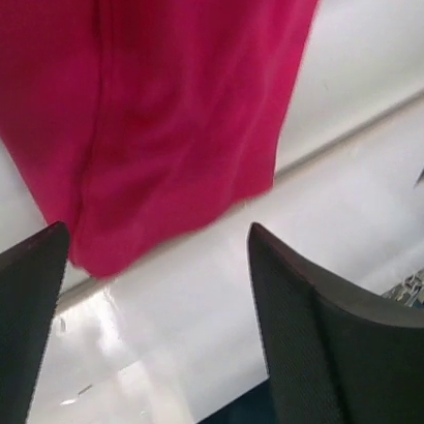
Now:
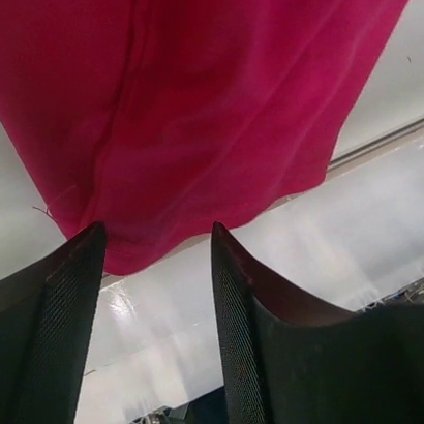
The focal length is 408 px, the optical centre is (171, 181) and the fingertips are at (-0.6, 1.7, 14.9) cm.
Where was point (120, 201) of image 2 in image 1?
[103, 212]
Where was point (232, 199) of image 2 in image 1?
[192, 203]
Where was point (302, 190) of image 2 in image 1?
[254, 196]
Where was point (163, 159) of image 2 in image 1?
[134, 174]
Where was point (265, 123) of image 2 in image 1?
[209, 140]
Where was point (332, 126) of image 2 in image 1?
[269, 140]
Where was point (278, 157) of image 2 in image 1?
[226, 167]
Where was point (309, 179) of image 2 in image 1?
[259, 186]
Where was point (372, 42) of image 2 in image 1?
[285, 73]
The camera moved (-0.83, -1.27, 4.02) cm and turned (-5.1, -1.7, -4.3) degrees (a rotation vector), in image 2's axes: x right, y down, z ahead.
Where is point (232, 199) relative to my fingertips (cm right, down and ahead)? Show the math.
In image 1: (192, 203)
Lens distortion: small
With the camera's turn undone = (192, 203) rotated by (5.1, 1.7, 4.3) degrees = (204, 169)
Parallax in y = 169 − 199 = -30 px
Pixels from centre = 169 − 181 = -12 px
Depth = (focal length × move down − pixels from centre × move ahead) / parallax = (408 × (-1.27) − (-12) × 4.02) / (-30) = (-518.16 − (-48.24)) / (-30) = -469.92 / (-30) = 15.7 cm
Right of the camera = (x − centre x) × depth / focal length = (232 − 171) × 15.7 / 408 = 2.3 cm
Down from the camera = (y − centre y) × depth / focal length = (199 − 181) × 15.7 / 408 = 0.7 cm
From the fingertips = (right, down, depth) − fingertips = (2.3, 0.7, 15.7) − (-0.6, 1.7, 14.9) = (2.9, -1.0, 0.8) cm
If I closed now, would that point be between the fingertips? maybe
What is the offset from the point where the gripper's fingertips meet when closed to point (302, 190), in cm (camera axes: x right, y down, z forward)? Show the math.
In image 1: (254, 196)
Lens distortion: small
With the camera's turn undone = (254, 196) rotated by (5.1, 1.7, 4.3) degrees = (267, 166)
Parallax in x = 267 − 302 = -35 px
Pixels from centre = 267 − 171 = 96 px
Depth = (focal length × move right − pixels from centre × move ahead) / parallax = (408 × (-0.83) − 96 × 4.02) / (-35) = (-338.64 − 385.92) / (-35) = -724.56 / (-35) = 20.7 cm
Right of the camera = (x − centre x) × depth / focal length = (302 − 171) × 20.7 / 408 = 6.6 cm
Down from the camera = (y − centre y) × depth / focal length = (190 − 181) × 20.7 / 408 = 0.5 cm
From the fingertips = (right, down, depth) − fingertips = (6.6, 0.5, 20.7) − (-0.6, 1.7, 14.9) = (7.2, -1.2, 5.8) cm
If I closed now, would that point be between the fingertips? no
